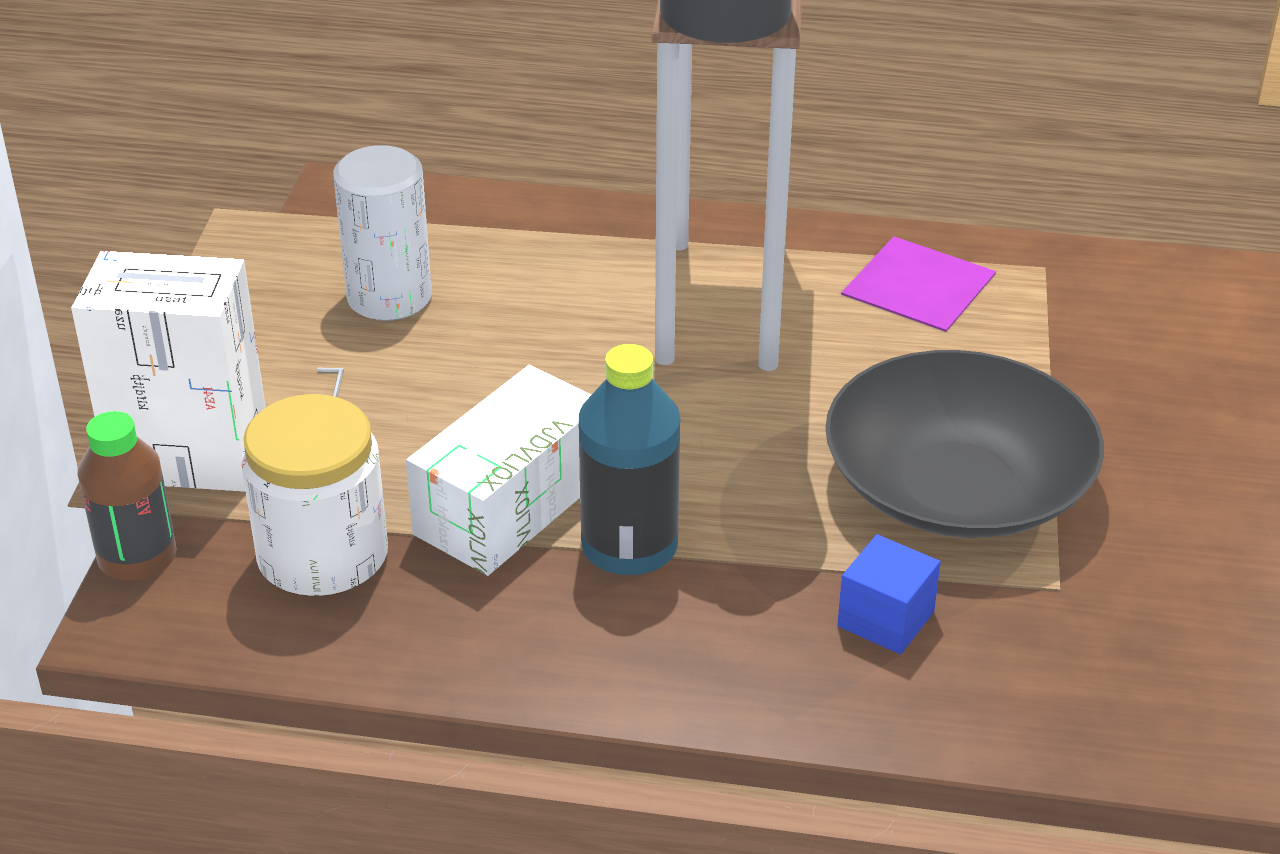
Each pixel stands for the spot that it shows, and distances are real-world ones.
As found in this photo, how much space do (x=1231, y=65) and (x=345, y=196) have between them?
237.3cm

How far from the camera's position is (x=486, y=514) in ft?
4.480

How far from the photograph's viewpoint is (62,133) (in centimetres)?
336.7

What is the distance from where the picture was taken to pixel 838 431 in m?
1.466

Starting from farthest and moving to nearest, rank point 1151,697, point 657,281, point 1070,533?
point 657,281, point 1070,533, point 1151,697

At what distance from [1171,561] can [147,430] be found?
701mm

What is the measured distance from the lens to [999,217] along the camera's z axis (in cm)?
318.8

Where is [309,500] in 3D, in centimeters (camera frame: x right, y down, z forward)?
(-20.8, 4.6, 132.3)

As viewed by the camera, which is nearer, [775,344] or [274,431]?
[274,431]

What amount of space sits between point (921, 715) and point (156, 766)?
1.531ft

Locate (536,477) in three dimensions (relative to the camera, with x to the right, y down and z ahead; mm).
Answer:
(-69, 34, 1399)

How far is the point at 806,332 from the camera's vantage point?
1606 mm

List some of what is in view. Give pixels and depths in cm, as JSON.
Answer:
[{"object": "bottle", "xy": [629, 467], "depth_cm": 134.0}, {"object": "bowl", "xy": [964, 442], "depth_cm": 150.0}]

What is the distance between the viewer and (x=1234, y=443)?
4.951 ft

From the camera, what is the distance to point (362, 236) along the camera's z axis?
61.55 inches

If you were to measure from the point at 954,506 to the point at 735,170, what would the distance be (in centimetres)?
189.7

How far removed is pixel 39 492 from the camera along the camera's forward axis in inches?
78.93

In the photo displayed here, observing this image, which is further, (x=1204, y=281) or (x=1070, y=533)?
(x=1204, y=281)
